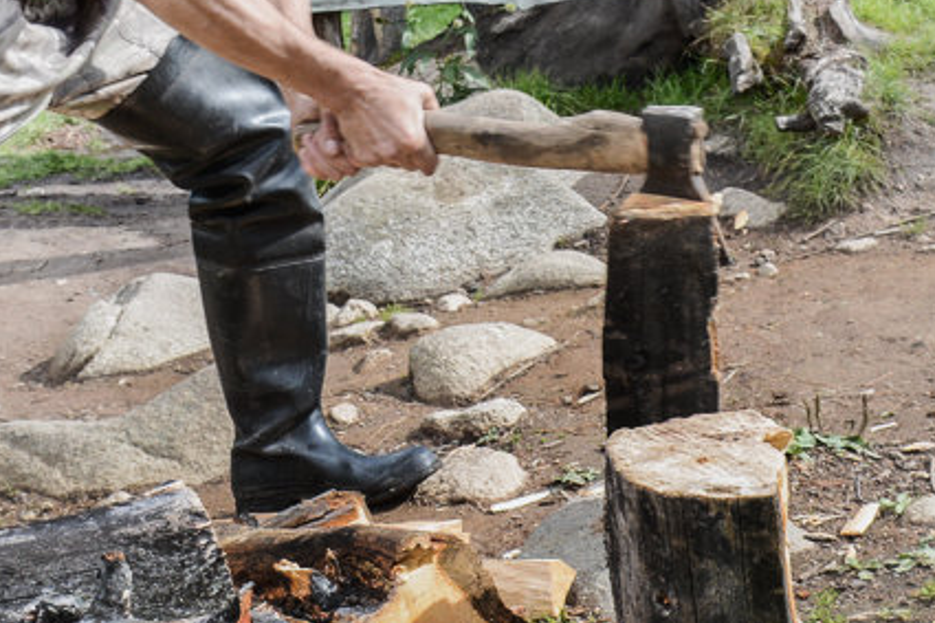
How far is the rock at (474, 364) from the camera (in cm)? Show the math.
Opposite edges: (411, 384), (556, 343)
Real span: about 38.6 cm
Span in the image = sqrt((556 - 411)^2 + (384 - 343)^2) = 151 px
Focal length: about 1950 px
Distance from the camera = focal length * real span / span in the image = 1950 * 38.6 / 151 = 498.5 cm
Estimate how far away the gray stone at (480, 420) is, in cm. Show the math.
Opposite edges: (422, 429), (525, 407)
Real span: about 25.4 cm
Span in the image = sqrt((525 - 422)^2 + (429 - 407)^2) = 105 px
Distance from the camera = focal length * real span / span in the image = 1950 * 25.4 / 105 = 471.7 cm
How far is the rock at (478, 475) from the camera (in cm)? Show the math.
Opposite edges: (421, 482), (525, 487)
Real span: about 22.6 cm
Span in the image = sqrt((525 - 421)^2 + (487 - 482)^2) = 104 px
Distance from the camera = focal length * real span / span in the image = 1950 * 22.6 / 104 = 423.8 cm
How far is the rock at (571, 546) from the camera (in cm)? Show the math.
Opposite edges: (598, 492), (599, 615)
Real span: about 23.6 cm
Span in the image = sqrt((599 - 598)^2 + (615 - 492)^2) = 123 px
Distance from the camera = focal length * real span / span in the image = 1950 * 23.6 / 123 = 374.1 cm
